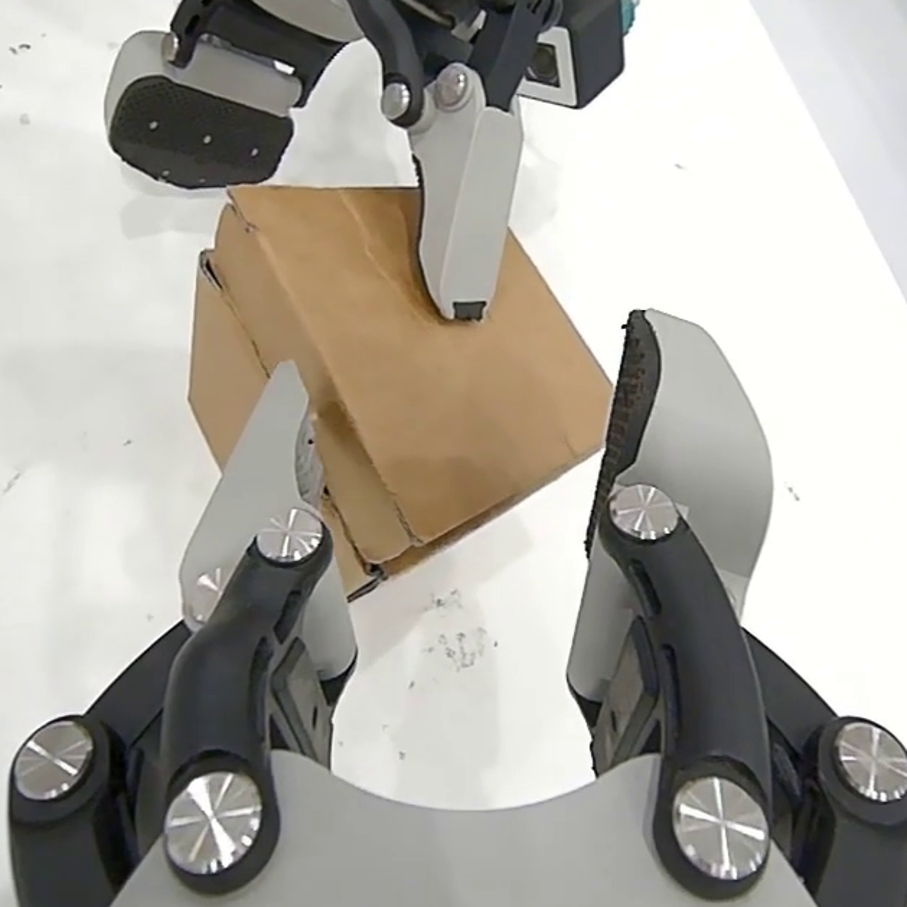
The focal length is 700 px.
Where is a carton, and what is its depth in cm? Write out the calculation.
Location: (485, 417)
Edges: (261, 185), (480, 524)
Span in the image = √((480 − 261)² + (524 − 185)²) = 404 px
Real span ≈ 8.7 cm
Depth = focal length × real span ÷ span in the image = 700 × 8.7 ÷ 404 = 15.1 cm
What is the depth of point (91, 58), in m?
0.260
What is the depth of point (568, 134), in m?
0.348
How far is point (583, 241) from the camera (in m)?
0.318
